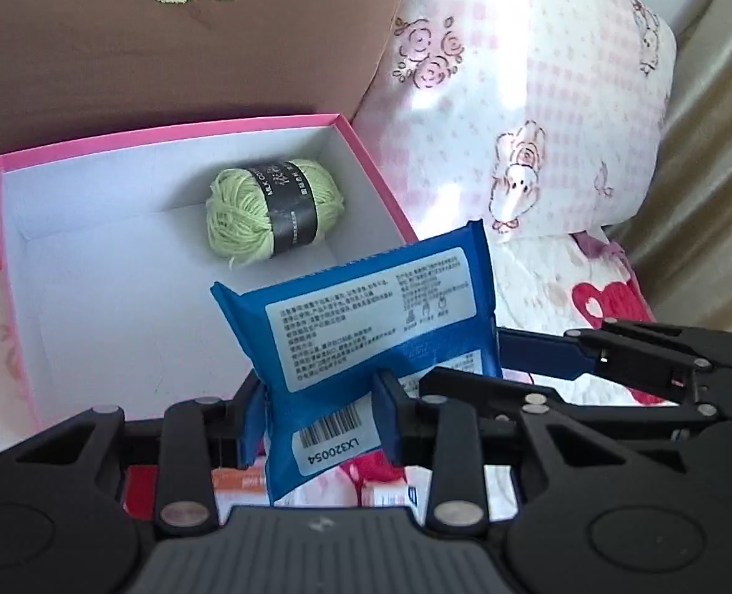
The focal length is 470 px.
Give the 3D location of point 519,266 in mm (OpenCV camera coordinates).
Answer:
(194, -37, 569)

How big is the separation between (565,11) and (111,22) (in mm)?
483

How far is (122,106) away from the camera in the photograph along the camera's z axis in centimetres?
29.4

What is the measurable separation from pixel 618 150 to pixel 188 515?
0.752 metres

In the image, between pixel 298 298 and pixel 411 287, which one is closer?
pixel 298 298

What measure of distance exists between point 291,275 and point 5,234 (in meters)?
0.235

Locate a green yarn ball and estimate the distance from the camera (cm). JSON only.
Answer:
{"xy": [273, 214], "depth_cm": 36.0}

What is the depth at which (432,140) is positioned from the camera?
17.47 inches

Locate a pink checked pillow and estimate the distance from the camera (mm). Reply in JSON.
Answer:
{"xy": [531, 104], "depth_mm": 488}

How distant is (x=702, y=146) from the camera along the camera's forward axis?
784 mm

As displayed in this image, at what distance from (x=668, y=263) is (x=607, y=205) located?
1.274ft

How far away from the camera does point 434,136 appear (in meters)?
0.445

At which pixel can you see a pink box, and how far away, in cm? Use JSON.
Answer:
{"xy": [165, 148], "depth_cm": 31.1}

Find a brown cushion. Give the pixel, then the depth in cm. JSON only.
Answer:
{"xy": [95, 42], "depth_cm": 24.8}

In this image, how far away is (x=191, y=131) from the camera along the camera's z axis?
0.312 m

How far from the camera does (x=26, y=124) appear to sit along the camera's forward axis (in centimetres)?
25.6

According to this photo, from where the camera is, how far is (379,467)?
377mm

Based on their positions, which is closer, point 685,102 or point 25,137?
point 25,137

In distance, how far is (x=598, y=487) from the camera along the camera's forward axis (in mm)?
67

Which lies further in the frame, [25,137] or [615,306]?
[615,306]

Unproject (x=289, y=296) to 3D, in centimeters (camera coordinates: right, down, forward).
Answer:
(-2.3, 0.0, 13.8)
